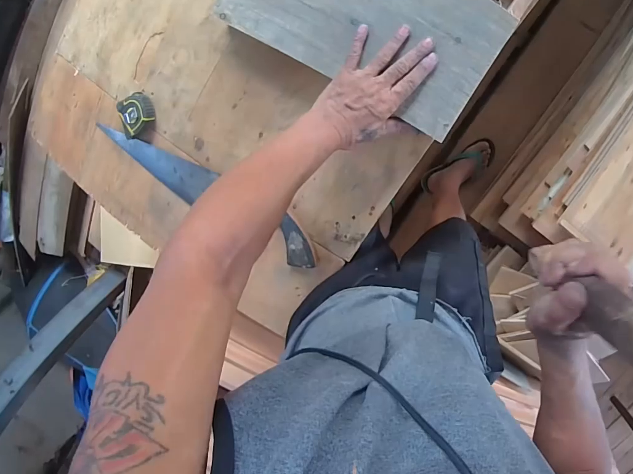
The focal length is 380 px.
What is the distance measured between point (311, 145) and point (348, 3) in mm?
215

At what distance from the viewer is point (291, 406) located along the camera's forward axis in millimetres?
270

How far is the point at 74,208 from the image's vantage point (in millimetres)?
1529

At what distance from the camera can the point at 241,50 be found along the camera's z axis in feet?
1.797

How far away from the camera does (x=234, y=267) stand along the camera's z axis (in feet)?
1.009

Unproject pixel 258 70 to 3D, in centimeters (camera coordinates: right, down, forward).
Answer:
(-10.3, -25.6, 55.4)

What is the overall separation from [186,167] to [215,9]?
0.268 meters

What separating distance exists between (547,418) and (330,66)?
510 millimetres

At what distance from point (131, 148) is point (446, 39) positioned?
566 millimetres

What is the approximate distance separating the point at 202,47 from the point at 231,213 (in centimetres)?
40.1

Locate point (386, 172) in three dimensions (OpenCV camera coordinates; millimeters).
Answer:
(107, -100, 575)

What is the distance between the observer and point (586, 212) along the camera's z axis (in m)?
0.798

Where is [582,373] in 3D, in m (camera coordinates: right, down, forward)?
(0.253, 0.142, 0.288)

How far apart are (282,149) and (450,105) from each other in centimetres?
23.1

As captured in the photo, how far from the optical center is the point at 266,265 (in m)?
0.653

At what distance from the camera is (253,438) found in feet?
0.729

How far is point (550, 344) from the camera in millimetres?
297

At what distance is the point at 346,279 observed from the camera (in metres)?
0.600
